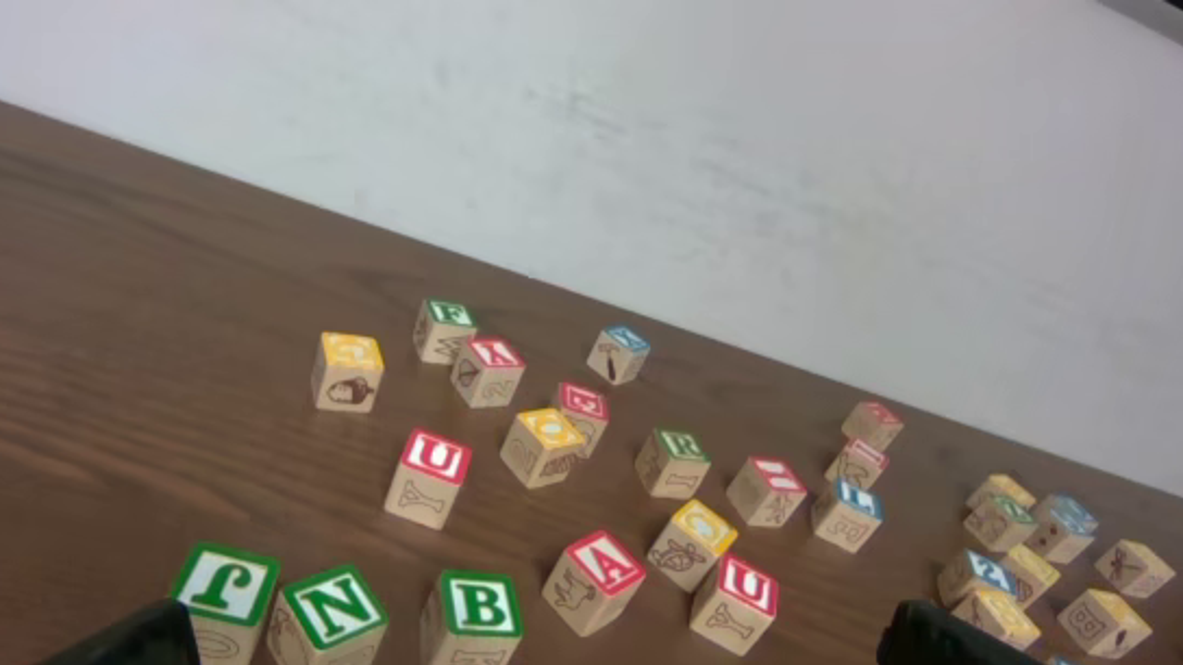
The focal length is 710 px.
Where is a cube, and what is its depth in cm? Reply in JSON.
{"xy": [599, 574], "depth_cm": 30.6}
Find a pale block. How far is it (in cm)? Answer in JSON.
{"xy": [1101, 620], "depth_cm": 45.3}
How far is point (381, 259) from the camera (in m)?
0.544
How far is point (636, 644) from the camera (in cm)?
32.3
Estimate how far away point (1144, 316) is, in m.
0.674
